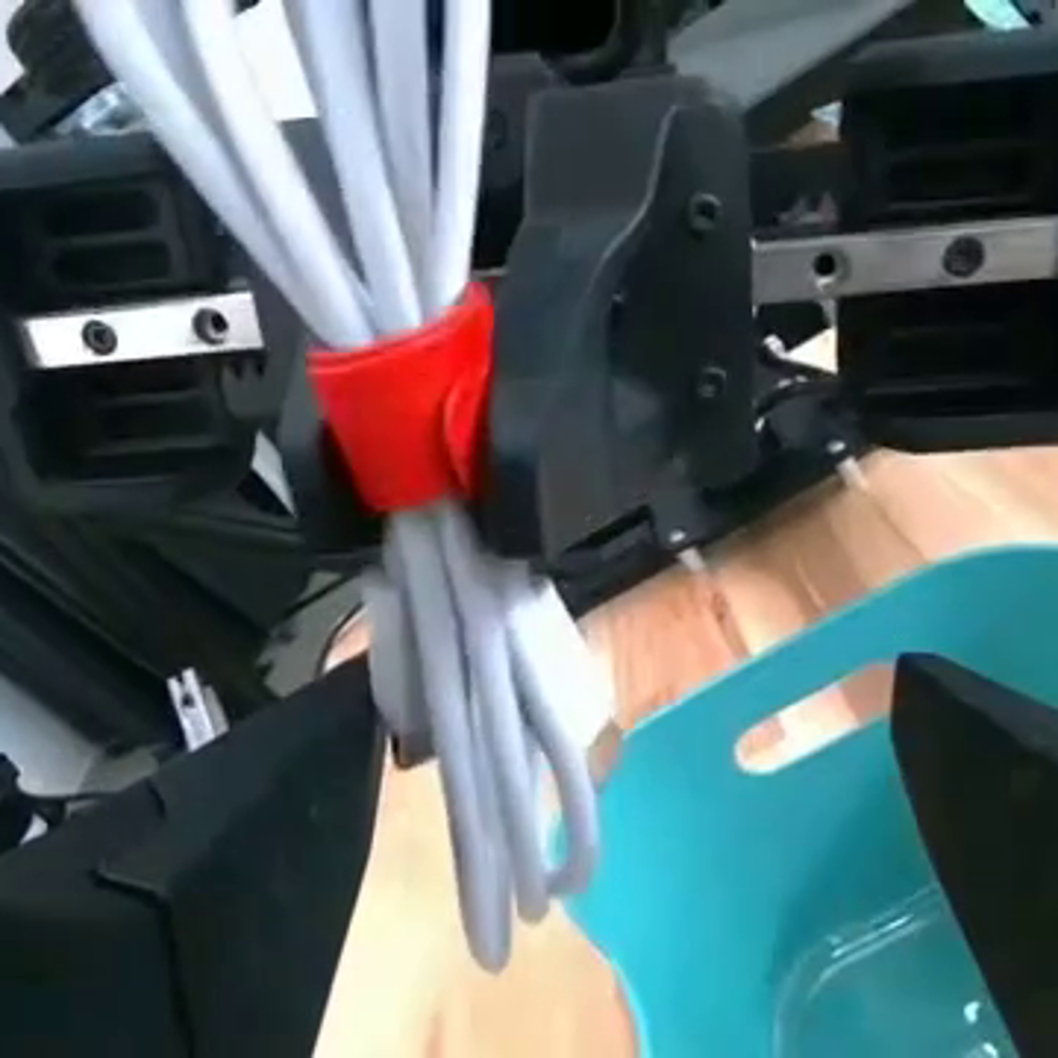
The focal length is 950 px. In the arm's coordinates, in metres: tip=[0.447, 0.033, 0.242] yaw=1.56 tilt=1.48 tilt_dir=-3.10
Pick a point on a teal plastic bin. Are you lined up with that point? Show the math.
Teal plastic bin: pixel (765, 915)
Where the gripper would land, going straight down: (649, 691)
Error right in the picture ≈ -0.053 m, ignoring height (the point only appears right of the landing spot because of the viewpoint)
Error up in the picture ≈ 0.145 m, ignoring height (the point only appears below the landing spot because of the viewpoint)
Picture right, in the arm's axes = (cos(yaw), sin(yaw)) = (cos(1.56), sin(1.56)) = (0.011, 1.000)
Picture up, in the arm's axes = (-sin(yaw), cos(yaw)) = (-1.000, 0.011)
Move = error right × picture right + error up × picture up = -0.053 × (0.011, 1.000) + 0.145 × (-1.000, 0.011) = (-0.146, -0.051) m
Target = tip + move = (0.447, 0.033) + (-0.146, -0.051) = (0.301, -0.018) m
Length of the move = √((-0.146)² + (-0.051)²) = 0.155 m
Lined up (within 0.02 m)? 0.155 ≥ 0.02, so no
